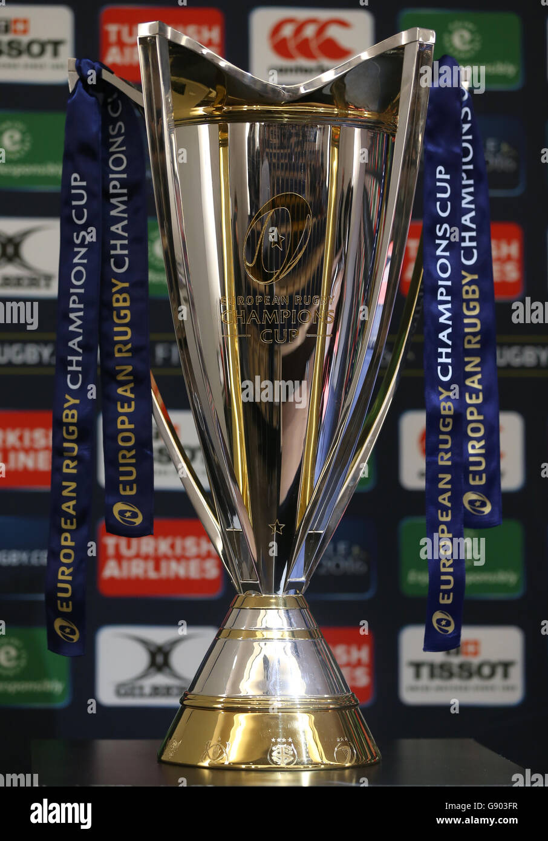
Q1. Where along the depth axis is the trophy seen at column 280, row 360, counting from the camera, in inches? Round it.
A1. ~60 in

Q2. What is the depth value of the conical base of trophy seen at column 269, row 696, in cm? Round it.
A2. ~148 cm

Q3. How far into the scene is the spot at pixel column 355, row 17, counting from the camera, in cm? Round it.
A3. ~198 cm

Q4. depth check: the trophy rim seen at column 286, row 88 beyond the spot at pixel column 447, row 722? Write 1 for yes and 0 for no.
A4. 0

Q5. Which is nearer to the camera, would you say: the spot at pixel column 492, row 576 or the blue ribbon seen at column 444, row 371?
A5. The blue ribbon seen at column 444, row 371

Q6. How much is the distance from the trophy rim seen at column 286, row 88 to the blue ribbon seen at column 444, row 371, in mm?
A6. ~323 mm

